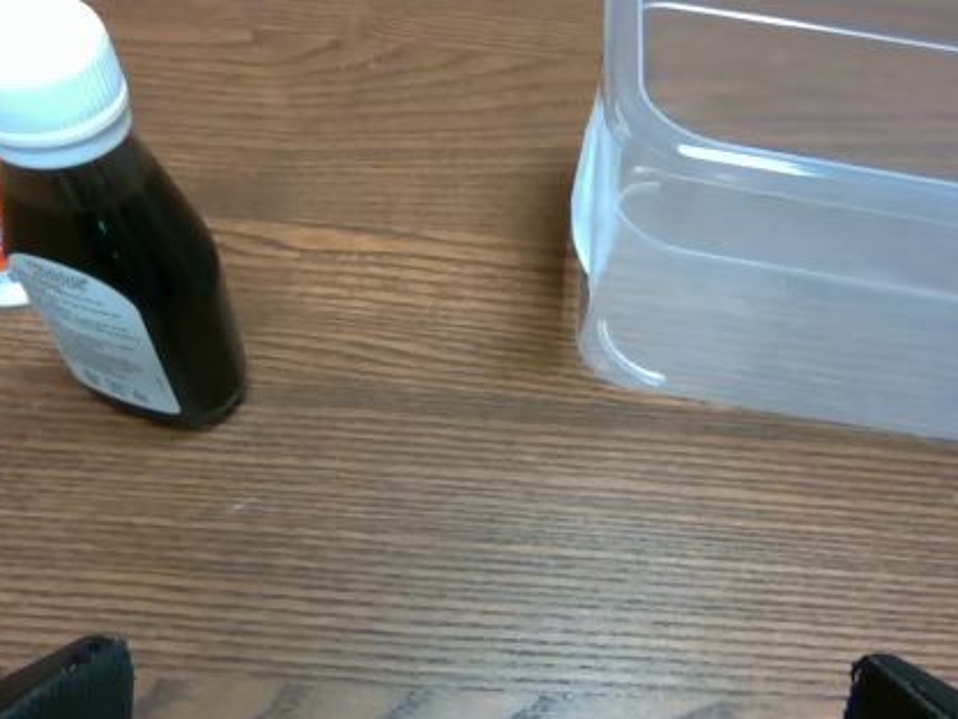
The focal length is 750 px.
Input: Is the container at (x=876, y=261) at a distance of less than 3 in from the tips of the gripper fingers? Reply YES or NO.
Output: NO
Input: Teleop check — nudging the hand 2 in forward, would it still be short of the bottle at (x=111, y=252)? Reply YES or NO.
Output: YES
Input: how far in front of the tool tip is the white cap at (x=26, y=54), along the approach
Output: 3.2 in
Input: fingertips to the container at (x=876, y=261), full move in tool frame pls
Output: 4.0 in right, 0.9 in up and 4.7 in forward
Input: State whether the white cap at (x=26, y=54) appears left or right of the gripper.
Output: left
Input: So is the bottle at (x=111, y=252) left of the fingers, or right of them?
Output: left
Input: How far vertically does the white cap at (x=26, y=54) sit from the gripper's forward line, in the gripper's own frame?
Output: 2.8 in up
